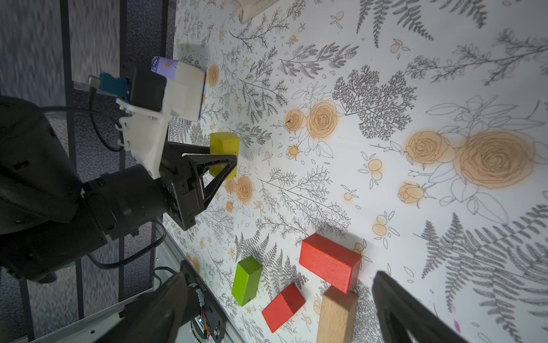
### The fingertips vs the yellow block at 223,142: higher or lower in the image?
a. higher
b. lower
b

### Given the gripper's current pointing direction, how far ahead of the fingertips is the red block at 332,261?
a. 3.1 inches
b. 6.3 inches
a

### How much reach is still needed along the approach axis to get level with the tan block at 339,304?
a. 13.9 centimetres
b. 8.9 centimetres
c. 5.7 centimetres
c

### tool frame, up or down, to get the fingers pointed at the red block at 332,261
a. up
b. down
b

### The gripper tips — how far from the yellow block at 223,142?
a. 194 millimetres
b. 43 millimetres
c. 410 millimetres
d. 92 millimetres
a

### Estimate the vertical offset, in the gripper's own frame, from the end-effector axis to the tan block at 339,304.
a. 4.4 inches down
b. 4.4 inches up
a

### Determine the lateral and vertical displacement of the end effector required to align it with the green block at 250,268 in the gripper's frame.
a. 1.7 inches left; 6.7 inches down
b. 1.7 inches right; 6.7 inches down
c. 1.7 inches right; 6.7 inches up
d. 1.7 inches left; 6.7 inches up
a

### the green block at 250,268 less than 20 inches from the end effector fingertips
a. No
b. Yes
b

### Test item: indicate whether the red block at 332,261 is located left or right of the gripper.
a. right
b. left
a

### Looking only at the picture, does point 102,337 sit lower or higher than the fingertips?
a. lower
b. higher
a

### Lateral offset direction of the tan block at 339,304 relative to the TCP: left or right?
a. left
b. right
b

